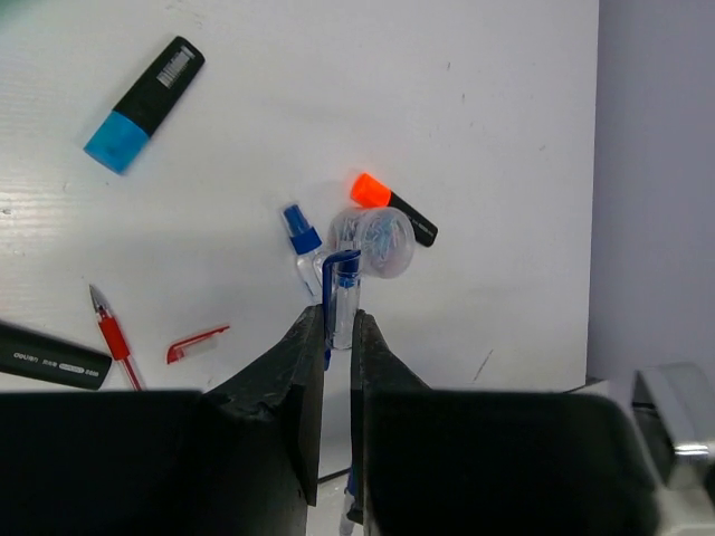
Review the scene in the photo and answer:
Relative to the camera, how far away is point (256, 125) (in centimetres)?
34.8

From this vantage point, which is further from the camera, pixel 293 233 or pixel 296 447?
pixel 293 233

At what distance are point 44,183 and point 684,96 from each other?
710 mm

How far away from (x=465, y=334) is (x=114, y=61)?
41.1 cm

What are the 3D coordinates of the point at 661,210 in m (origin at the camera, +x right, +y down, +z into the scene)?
(0.416, -0.084, 0.593)

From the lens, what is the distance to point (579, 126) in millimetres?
597

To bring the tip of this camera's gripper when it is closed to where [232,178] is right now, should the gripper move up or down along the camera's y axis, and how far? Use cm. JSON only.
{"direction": "up", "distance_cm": 9.0}

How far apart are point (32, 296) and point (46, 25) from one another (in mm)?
170

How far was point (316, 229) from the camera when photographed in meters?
0.38

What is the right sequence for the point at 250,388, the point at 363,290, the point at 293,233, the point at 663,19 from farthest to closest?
the point at 663,19, the point at 363,290, the point at 293,233, the point at 250,388

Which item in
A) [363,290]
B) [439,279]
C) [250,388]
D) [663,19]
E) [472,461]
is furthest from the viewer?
[663,19]

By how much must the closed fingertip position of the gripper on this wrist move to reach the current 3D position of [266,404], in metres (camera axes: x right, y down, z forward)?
(-0.008, 0.005, -0.080)

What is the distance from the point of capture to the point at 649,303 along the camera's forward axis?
2.008 ft

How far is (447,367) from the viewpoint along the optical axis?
48.5cm

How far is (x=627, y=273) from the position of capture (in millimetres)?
633

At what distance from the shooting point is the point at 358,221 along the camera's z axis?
0.36 meters

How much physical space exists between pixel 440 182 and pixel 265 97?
20.1 cm

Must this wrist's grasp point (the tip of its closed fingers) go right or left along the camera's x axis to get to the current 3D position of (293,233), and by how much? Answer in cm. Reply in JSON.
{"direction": "left", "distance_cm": 4.6}

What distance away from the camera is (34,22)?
267 mm

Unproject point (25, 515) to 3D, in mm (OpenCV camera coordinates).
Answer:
(-22, 16, 29)

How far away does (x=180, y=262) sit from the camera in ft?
1.06

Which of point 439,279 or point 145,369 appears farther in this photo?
point 439,279

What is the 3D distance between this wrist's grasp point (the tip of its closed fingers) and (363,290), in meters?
0.27

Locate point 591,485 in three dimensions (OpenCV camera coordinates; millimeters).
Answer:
(16, 15, 30)

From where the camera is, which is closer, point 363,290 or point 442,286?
point 363,290

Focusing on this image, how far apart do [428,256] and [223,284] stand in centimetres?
21.4

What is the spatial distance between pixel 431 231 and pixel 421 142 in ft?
0.30
